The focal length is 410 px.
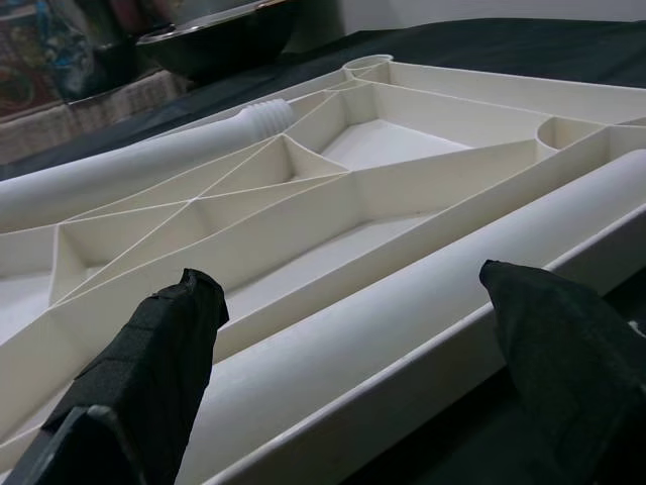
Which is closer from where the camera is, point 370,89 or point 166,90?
point 370,89

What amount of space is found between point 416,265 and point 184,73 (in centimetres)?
79.5

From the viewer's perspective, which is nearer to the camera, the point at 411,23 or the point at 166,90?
the point at 411,23

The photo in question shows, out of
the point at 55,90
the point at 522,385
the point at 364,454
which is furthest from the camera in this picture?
the point at 55,90

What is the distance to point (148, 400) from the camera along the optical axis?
64mm

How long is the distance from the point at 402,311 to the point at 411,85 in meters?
0.29

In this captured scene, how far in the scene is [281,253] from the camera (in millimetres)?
207

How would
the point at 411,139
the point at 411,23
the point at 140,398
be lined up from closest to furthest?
the point at 140,398, the point at 411,139, the point at 411,23

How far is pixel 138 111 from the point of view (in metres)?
0.94

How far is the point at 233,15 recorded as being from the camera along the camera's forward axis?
690 mm

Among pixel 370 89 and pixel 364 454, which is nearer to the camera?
pixel 364 454

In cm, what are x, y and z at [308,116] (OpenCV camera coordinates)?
(-1.4, -9.4, 31.2)

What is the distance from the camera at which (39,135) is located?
87.9 centimetres

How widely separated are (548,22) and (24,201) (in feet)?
1.78

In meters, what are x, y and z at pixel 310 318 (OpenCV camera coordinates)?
(-0.005, 0.023, 0.125)

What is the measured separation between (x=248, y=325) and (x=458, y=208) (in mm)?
88

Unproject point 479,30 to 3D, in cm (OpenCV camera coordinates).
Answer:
(19.1, -26.3, 51.6)

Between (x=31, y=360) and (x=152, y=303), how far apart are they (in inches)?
4.74

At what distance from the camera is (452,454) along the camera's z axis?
116mm

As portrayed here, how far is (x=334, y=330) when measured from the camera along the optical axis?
0.12 meters

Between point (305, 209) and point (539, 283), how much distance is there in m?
0.14

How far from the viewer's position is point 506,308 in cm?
9.1

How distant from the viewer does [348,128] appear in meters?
0.35
